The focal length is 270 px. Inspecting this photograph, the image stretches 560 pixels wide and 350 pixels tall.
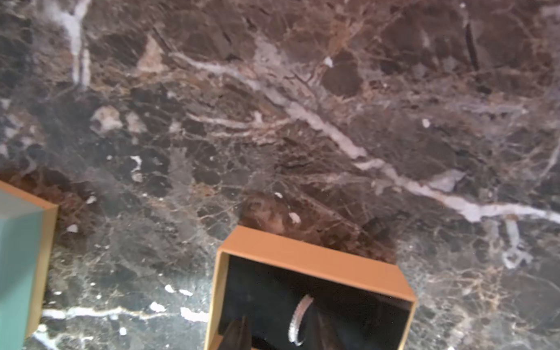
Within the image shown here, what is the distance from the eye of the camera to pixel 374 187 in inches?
4.75

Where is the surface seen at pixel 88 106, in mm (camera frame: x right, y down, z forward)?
(-93, -31, 131)

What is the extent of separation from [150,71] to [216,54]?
32 mm

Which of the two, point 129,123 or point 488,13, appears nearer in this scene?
point 488,13

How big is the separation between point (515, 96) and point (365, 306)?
96mm

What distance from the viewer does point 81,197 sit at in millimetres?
140

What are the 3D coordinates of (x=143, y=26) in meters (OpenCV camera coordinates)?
(-0.061, -0.062, 0.122)

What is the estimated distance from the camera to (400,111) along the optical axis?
0.374 ft

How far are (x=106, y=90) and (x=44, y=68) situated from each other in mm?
34

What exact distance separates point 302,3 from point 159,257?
130 millimetres

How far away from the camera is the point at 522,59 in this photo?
10.6cm

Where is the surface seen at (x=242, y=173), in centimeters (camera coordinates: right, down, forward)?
(-1.8, 0.0, 12.7)

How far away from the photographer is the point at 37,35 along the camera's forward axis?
0.128 meters

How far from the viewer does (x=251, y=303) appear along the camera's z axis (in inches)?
4.57

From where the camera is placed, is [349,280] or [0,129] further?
[0,129]

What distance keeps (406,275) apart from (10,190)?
20.1 cm

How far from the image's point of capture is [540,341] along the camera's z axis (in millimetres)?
123

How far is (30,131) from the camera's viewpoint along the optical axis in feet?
0.451

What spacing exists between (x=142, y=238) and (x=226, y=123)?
72mm

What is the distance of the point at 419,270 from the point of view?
124 mm

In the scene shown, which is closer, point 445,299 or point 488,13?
point 488,13
